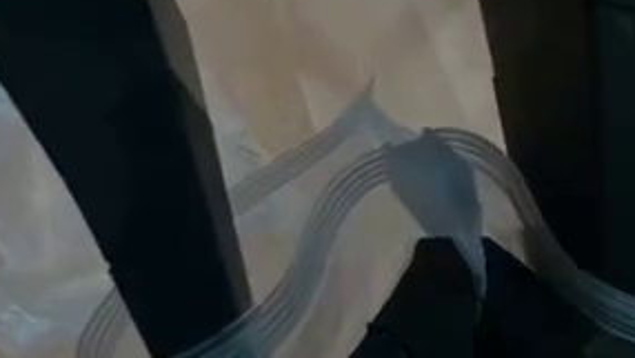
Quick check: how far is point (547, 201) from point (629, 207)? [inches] 0.6 inches.
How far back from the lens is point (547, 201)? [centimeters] 9.0 centimeters.
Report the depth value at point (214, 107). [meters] 0.391 meters.
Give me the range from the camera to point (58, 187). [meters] 0.324 meters.
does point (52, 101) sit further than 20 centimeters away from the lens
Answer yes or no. No.
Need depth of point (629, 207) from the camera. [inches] 3.0 inches.
